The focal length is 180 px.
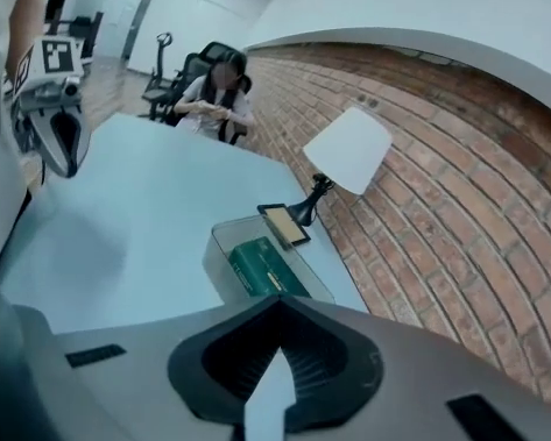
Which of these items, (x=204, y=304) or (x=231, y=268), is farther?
(x=204, y=304)

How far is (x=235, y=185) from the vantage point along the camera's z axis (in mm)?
551

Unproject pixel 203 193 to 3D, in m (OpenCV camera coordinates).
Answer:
(-0.196, -0.072, 0.457)

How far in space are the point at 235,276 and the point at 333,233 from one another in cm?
43.8

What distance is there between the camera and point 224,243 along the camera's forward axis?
31.7cm

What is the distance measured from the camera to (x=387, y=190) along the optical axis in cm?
44.5

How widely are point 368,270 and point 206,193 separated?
1.654 ft

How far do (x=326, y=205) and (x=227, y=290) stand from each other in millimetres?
484

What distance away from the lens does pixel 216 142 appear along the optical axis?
2.266 ft

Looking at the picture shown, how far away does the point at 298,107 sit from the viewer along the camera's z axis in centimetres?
89.8

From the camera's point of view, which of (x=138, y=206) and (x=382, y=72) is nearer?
(x=138, y=206)

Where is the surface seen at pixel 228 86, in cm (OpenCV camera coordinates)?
(-29.9, -83.8, 92.8)

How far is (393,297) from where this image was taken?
1.281 ft

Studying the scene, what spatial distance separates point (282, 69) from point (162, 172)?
55.82 inches

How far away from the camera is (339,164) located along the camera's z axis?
398 millimetres

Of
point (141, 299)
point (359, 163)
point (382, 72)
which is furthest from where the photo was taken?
point (382, 72)

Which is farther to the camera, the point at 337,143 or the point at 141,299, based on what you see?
the point at 337,143

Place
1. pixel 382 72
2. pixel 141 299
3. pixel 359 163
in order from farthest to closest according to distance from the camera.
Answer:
1. pixel 382 72
2. pixel 359 163
3. pixel 141 299

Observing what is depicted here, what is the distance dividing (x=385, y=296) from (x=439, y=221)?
237mm

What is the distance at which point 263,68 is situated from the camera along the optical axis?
163.6 cm

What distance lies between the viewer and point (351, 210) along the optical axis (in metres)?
0.543

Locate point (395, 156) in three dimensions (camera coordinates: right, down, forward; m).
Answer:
(0.344, -0.183, 0.428)

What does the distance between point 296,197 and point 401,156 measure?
0.398m
